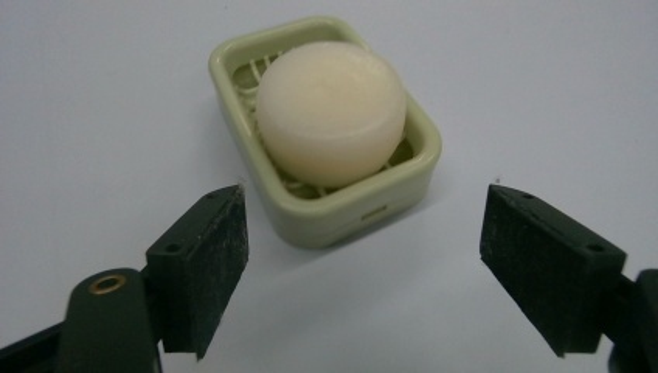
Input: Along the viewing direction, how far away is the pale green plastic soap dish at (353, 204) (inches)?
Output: 5.5 in
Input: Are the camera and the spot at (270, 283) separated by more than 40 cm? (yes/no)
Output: no
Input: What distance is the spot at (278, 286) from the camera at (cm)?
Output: 15.1 cm
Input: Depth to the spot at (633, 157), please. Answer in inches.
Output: 7.4 in
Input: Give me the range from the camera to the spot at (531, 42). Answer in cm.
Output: 24.0 cm
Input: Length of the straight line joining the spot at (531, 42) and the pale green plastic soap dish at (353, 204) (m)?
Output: 0.201 m
